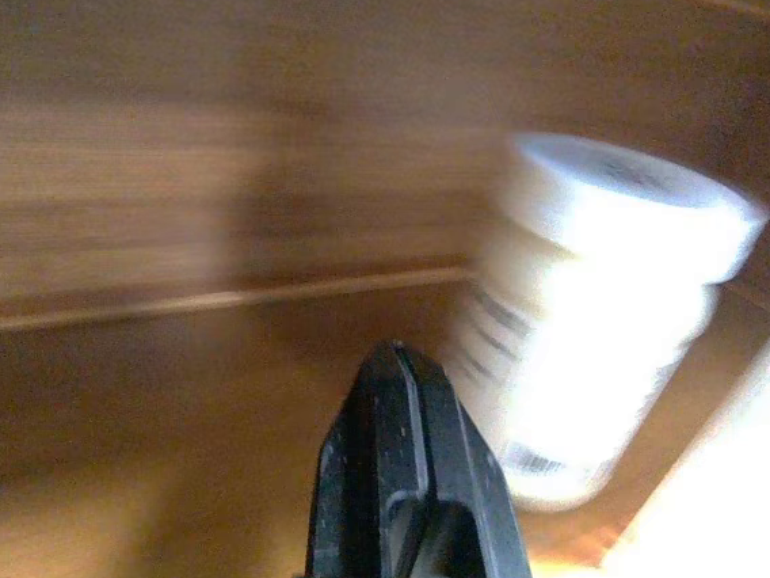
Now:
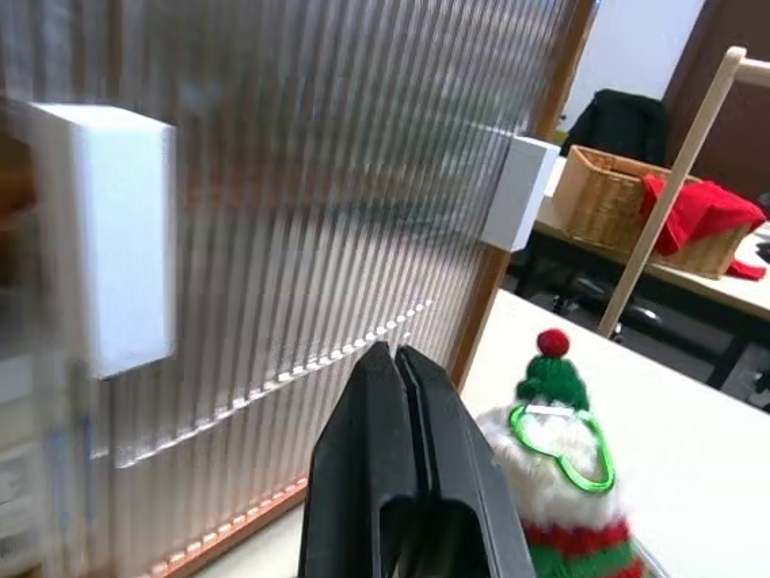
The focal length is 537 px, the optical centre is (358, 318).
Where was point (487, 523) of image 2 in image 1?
on the gripper
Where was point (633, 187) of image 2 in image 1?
out of view
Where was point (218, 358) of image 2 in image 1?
out of view
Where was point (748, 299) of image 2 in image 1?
out of view
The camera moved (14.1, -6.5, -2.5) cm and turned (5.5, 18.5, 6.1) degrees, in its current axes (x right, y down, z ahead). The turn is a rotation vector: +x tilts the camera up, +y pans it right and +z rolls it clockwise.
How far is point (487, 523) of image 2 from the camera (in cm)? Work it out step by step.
Same point in image 1: it moves with the camera, so can't triangulate
Estimated depth ≈ 6.8 cm
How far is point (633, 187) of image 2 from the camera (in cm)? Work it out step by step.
Same point in image 1: out of view, so can't triangulate
Estimated depth ≈ 82.0 cm
